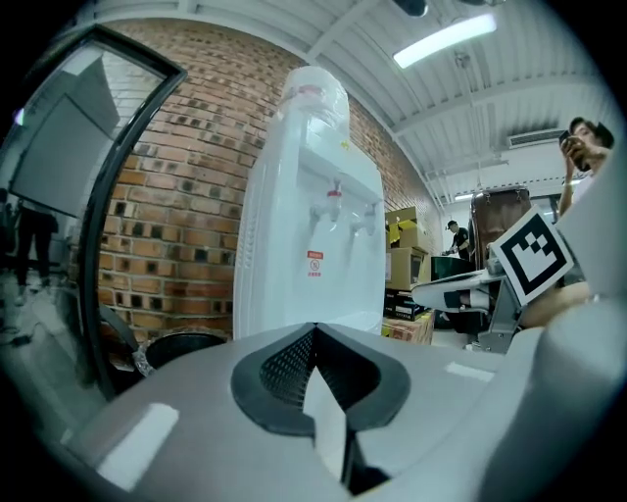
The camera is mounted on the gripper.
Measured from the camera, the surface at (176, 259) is 39.2 cm away.
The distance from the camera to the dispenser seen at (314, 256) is 25.0 cm.
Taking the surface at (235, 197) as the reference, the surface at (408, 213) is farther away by 21.3 cm.
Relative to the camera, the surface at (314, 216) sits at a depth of 25.5 cm.
